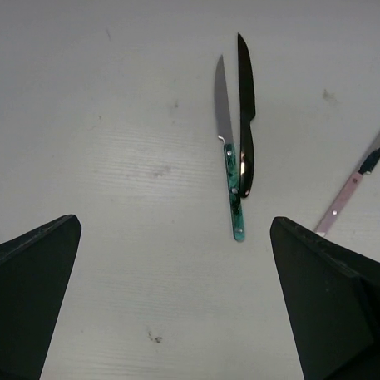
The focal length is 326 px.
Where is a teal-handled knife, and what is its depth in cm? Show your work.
Location: (231, 180)
Endpoints: (216, 67), (240, 240)
Size in the image = sqrt((240 - 216)^2 + (240 - 67)^2) = 175 px
Real size ≈ 21.4 cm
Depth = focal length * real size / size in the image = 326 * 21.4 / 175 = 39.9 cm
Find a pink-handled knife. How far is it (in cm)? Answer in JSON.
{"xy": [360, 177], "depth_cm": 38.1}
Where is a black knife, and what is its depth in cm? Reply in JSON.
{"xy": [244, 118], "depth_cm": 39.1}
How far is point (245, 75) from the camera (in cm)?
40.1
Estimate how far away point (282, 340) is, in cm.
35.0
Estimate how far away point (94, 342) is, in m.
0.35
